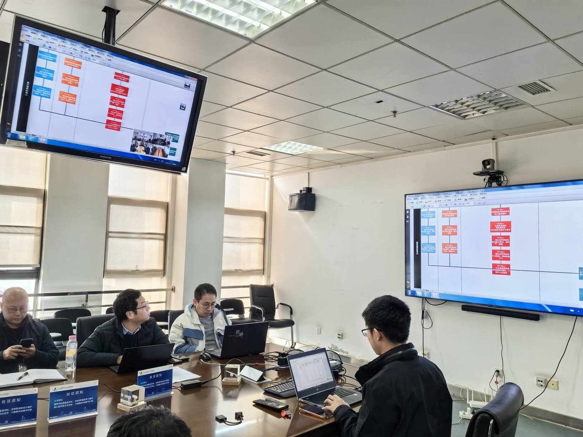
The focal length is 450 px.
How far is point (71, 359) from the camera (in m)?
2.779
